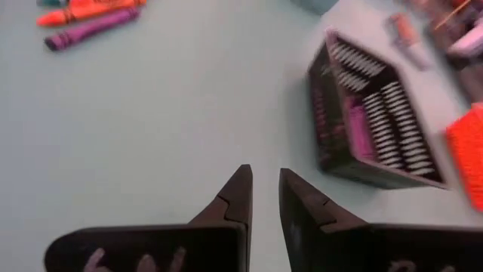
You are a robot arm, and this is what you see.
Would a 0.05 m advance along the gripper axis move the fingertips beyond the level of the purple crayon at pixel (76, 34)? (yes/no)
No.
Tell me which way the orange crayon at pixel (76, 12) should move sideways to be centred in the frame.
Right.
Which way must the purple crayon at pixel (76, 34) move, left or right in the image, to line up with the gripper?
Right.
